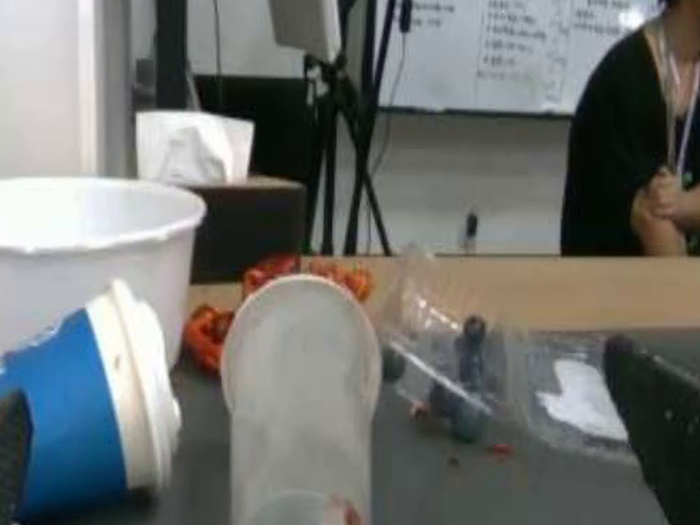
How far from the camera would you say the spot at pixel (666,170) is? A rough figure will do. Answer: approximately 2.00 m
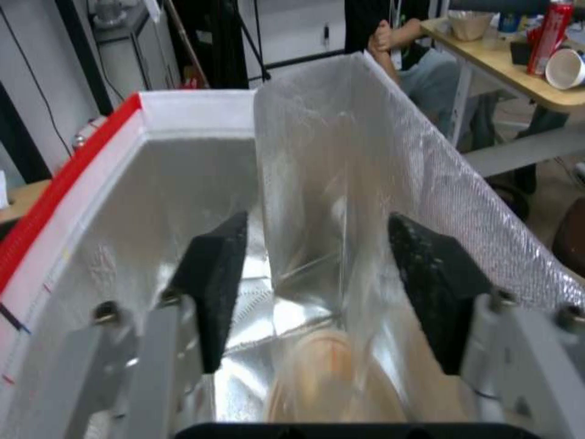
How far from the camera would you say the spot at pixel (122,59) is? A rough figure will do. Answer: approximately 1.48 m
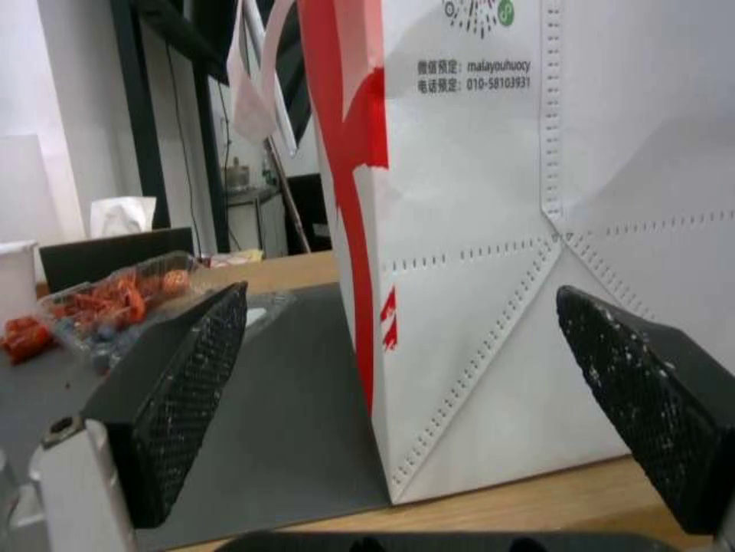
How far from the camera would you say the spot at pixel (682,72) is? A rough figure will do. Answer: approximately 0.17 m
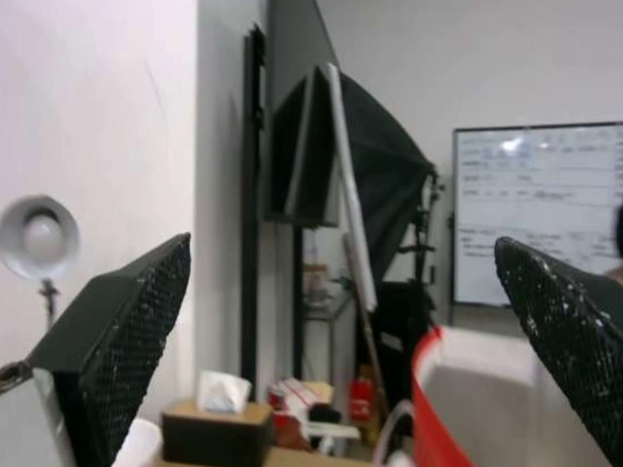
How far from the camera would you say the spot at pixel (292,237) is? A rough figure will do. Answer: approximately 1.47 m
